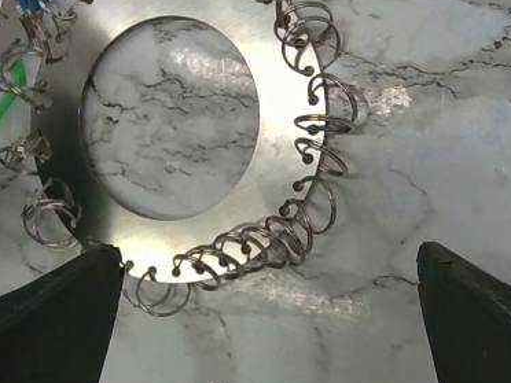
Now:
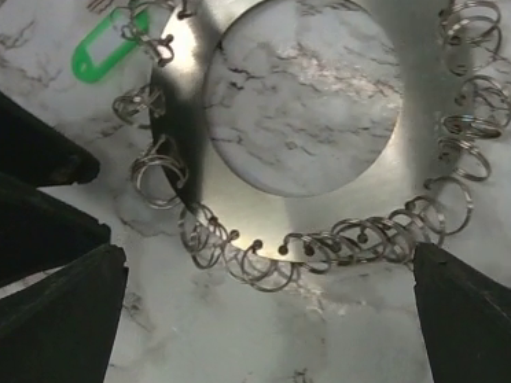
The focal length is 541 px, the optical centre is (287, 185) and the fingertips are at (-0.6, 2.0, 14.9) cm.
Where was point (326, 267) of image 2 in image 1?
[217, 282]
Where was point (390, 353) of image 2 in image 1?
[292, 358]
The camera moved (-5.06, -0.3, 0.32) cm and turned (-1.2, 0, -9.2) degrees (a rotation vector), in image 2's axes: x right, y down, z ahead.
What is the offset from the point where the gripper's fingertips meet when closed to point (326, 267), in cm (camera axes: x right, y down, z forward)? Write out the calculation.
Same point in image 1: (217, 282)
Lens distortion: small
Without the rotation = (217, 282) rotated by (1.2, 0, 9.2) degrees = (204, 258)
Shift in x = 204 - 326 = -122 px
Pixels from centre = 204 - 287 = -83 px
Depth = (focal length * move right - pixels from centre * move ahead) / shift = (541 * (-5.06) - (-83) * 0.32) / (-122) = (-2737.46 - (-26.56)) / (-122) = -2710.9 / (-122) = 22.2 cm
Right of the camera = (x - centre x) * depth / focal length = (326 - 287) * 22.2 / 541 = 1.6 cm
Down from the camera = (y - centre y) * depth / focal length = (267 - 185) * 22.2 / 541 = 3.4 cm
Offset = (right, down, depth) - fingertips = (1.6, 3.4, 22.2) - (-0.6, 2.0, 14.9) = (2.2, 1.4, 7.3) cm
Between the fingers? no
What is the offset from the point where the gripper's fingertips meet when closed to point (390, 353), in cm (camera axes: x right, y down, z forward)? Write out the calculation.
Same point in image 1: (292, 358)
Lens distortion: small
Without the rotation = (292, 358) rotated by (1.2, 0, 9.2) degrees = (265, 344)
Shift in x = 265 - 390 = -125 px
Pixels from centre = 265 - 287 = -22 px
Depth = (focal length * move right - pixels from centre * move ahead) / shift = (541 * (-5.06) - (-22) * 0.32) / (-125) = (-2737.46 - (-7.04)) / (-125) = -2730.42 / (-125) = 21.8 cm
Right of the camera = (x - centre x) * depth / focal length = (390 - 287) * 21.8 / 541 = 4.2 cm
Down from the camera = (y - centre y) * depth / focal length = (353 - 185) * 21.8 / 541 = 6.8 cm
Offset = (right, down, depth) - fingertips = (4.2, 6.8, 21.8) - (-0.6, 2.0, 14.9) = (4.8, 4.8, 6.9) cm
Between the fingers? no
